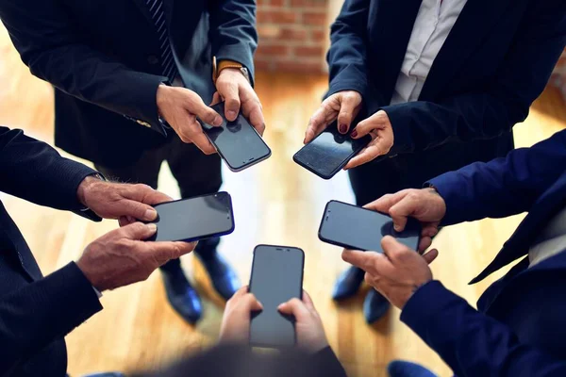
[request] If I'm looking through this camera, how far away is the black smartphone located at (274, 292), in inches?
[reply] ~37.8 inches
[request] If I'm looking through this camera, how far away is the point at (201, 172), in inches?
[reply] ~49.4 inches
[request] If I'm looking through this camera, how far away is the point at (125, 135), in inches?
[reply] ~43.7 inches
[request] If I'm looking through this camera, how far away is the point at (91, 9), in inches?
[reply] ~38.8 inches
